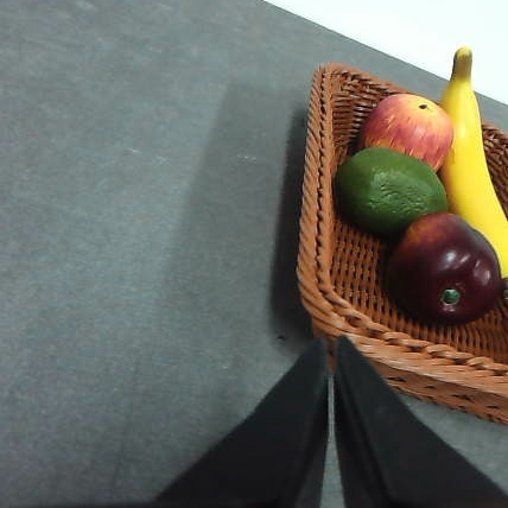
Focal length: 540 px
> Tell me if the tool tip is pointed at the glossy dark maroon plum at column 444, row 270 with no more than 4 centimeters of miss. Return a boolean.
False
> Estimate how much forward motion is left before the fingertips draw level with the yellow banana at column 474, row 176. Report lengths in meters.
0.29 meters.
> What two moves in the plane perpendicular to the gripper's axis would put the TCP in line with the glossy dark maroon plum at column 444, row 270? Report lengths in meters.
Right: 0.06 meters / down: 0.06 meters.
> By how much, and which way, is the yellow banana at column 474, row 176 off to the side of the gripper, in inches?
Right: 4 inches.
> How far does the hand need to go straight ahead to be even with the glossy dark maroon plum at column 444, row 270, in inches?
6 inches.
